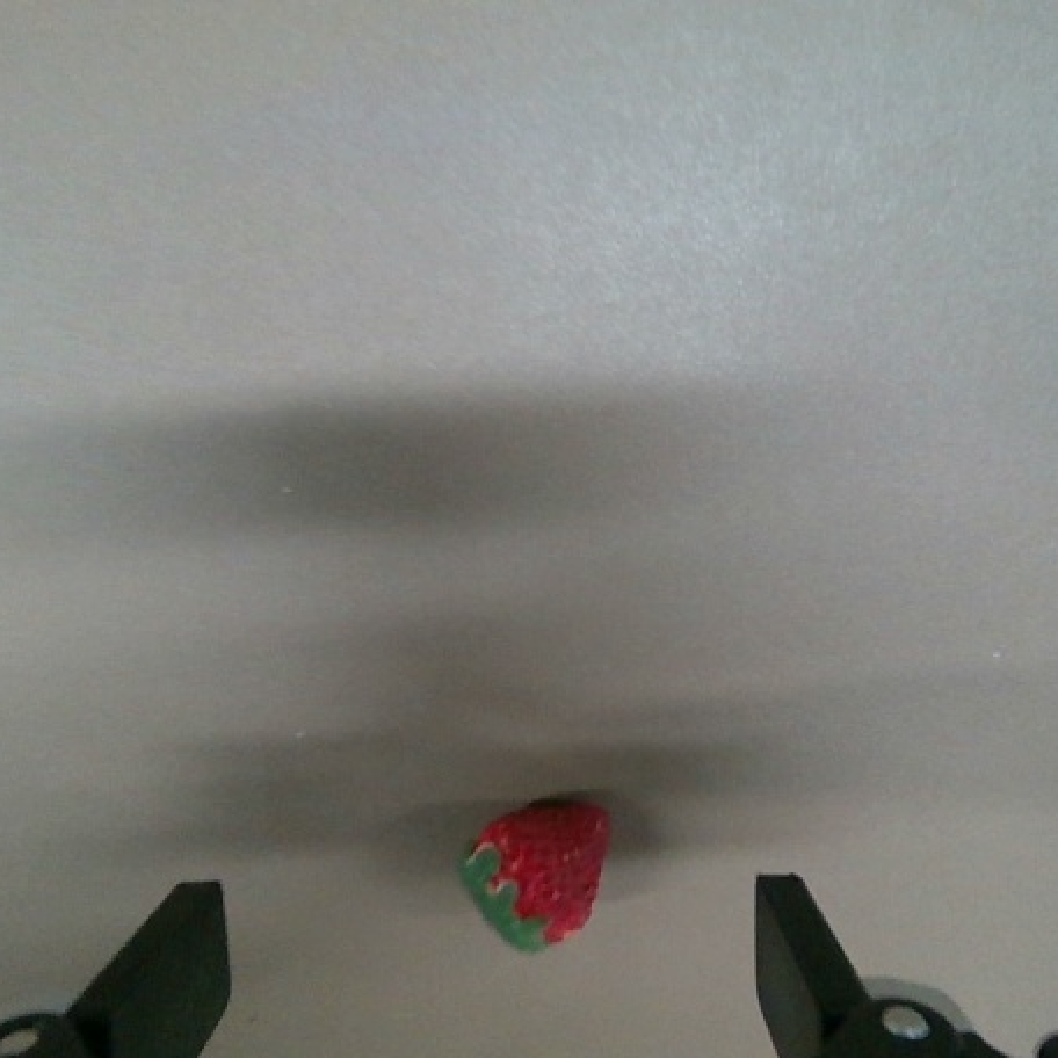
1. What gripper opening do I need for the end strawberry seen at [541, 875]? Answer in a sentence.
From the image, the width of the end strawberry seen at [541, 875] is estimated at 3.6 centimeters.
